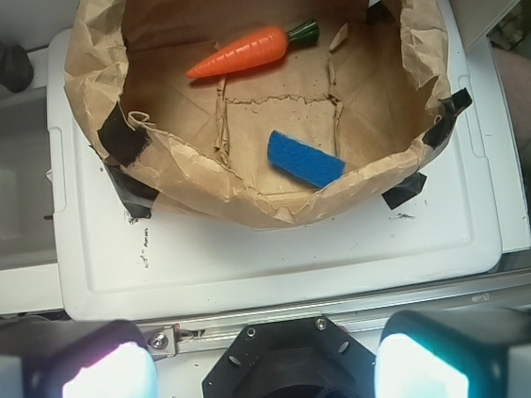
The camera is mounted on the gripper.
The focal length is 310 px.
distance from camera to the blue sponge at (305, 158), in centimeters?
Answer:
About 27 centimeters.
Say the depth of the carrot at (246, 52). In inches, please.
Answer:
That's 11 inches.
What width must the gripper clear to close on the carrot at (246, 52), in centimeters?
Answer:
Roughly 3 centimeters.
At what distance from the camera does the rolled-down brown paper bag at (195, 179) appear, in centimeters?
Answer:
The camera is 17 centimeters from the rolled-down brown paper bag at (195, 179).
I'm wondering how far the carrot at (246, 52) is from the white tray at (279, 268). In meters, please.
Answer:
The distance is about 0.20 meters.
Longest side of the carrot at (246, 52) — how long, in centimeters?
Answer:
Approximately 13 centimeters.
